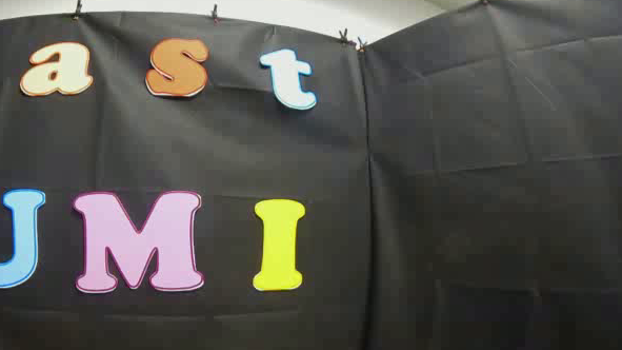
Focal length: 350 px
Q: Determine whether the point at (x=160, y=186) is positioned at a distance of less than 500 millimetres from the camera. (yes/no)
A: no
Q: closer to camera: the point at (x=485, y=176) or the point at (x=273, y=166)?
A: Out of the point at (x=485, y=176) and the point at (x=273, y=166), closest to the camera is the point at (x=485, y=176).
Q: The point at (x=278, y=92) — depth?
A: The point at (x=278, y=92) lies at roughly 1194 millimetres from the camera.
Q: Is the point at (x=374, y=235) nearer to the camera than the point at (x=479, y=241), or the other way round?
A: The point at (x=479, y=241) and the point at (x=374, y=235) differ in depth, and the closer of them is the point at (x=479, y=241).
